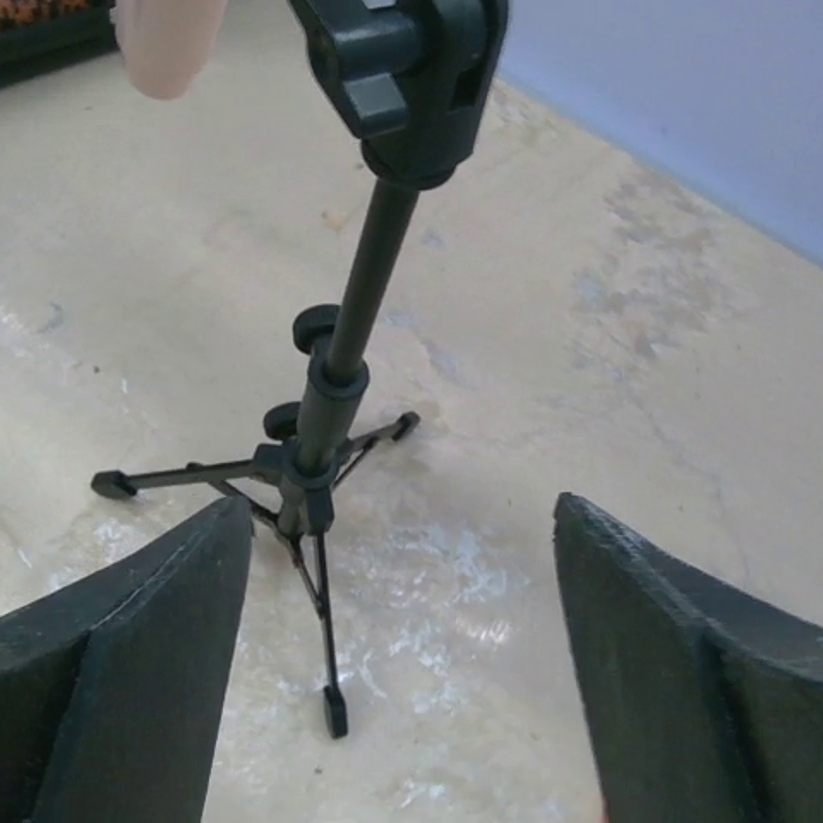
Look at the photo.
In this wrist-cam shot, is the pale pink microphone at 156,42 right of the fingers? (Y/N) N.
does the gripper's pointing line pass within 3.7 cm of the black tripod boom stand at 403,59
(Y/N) N.
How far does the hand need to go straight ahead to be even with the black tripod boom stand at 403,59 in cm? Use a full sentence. Projected onto the approach axis, the distance from the fingertips to the black tripod boom stand at 403,59 comes to 4.3 cm.
